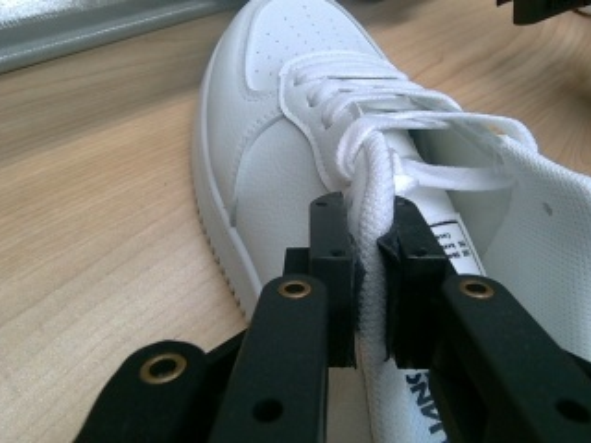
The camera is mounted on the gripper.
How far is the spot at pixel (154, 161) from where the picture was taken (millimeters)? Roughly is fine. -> 197
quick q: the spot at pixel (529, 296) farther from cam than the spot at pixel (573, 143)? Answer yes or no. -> no
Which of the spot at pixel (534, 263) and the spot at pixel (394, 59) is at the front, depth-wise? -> spot at pixel (534, 263)
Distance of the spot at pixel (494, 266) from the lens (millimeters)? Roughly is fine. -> 125
